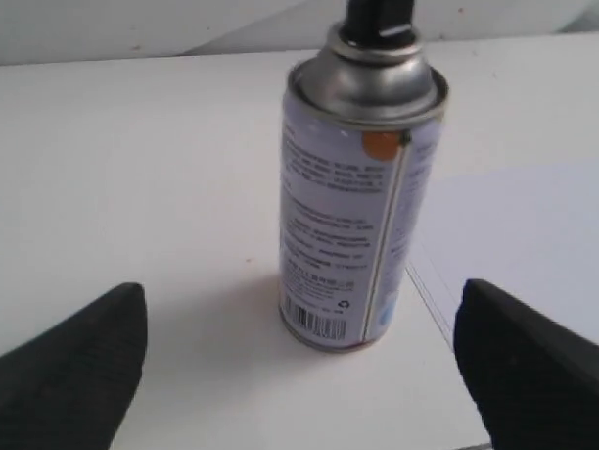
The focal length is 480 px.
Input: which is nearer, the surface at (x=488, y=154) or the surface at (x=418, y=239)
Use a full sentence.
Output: Between the surface at (x=418, y=239) and the surface at (x=488, y=154), the nearer to the camera turns out to be the surface at (x=418, y=239).
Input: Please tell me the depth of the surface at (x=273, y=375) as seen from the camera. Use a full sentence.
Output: The z-distance from the camera to the surface at (x=273, y=375) is 22.9 centimetres.
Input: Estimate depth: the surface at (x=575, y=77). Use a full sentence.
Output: Measured from the camera, the surface at (x=575, y=77) is 47.0 centimetres away.
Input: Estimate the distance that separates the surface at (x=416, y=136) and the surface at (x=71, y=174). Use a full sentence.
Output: The estimated distance from the surface at (x=71, y=174) to the surface at (x=416, y=136) is 26.8 centimetres.
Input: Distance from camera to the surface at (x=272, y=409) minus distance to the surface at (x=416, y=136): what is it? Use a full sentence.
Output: The difference in camera distance, the surface at (x=272, y=409) minus the surface at (x=416, y=136), is 6.4 centimetres.
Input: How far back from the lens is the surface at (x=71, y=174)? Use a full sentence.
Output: The z-distance from the camera to the surface at (x=71, y=174) is 33.7 centimetres.
